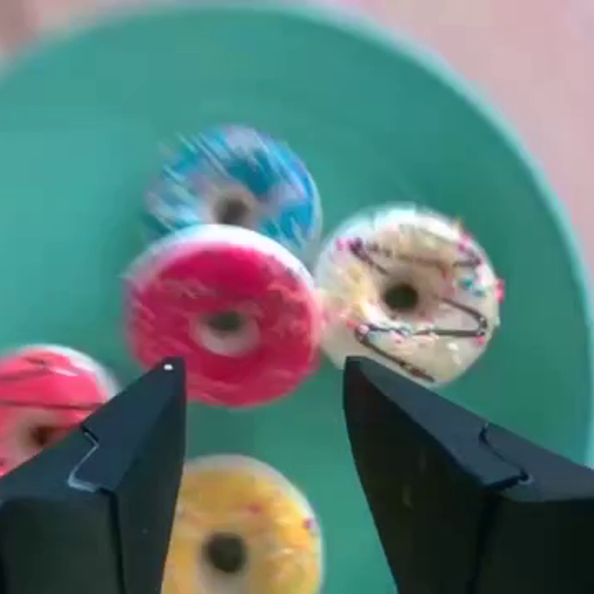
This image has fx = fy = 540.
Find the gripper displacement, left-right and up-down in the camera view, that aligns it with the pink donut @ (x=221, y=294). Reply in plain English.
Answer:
1.2 centimetres left and 1.3 centimetres up.
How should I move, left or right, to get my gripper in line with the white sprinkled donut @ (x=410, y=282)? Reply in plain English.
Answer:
Right!
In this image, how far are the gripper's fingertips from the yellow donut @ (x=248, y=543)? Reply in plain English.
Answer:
The fingertips are 4.7 centimetres from the yellow donut @ (x=248, y=543).
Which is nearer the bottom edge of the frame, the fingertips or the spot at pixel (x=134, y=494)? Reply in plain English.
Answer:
The spot at pixel (x=134, y=494) is nearer the bottom of the frame than the fingertips.
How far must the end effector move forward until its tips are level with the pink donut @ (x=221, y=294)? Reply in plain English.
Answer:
Roughly 1.9 centimetres.
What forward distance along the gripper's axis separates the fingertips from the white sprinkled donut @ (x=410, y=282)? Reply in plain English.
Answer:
About 3.2 centimetres, forward only.
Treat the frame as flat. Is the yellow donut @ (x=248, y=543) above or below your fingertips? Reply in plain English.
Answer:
The yellow donut @ (x=248, y=543) appears below the fingertips in the frame.
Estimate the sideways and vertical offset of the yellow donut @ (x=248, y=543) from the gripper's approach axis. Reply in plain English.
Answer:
The sideways and vertical offset from the gripper's axis to the yellow donut @ (x=248, y=543) is 0.5 centimetres left and 4.6 centimetres down.
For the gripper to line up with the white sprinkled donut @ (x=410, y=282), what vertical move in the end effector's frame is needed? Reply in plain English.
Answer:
Just 1.2 centimetres up.
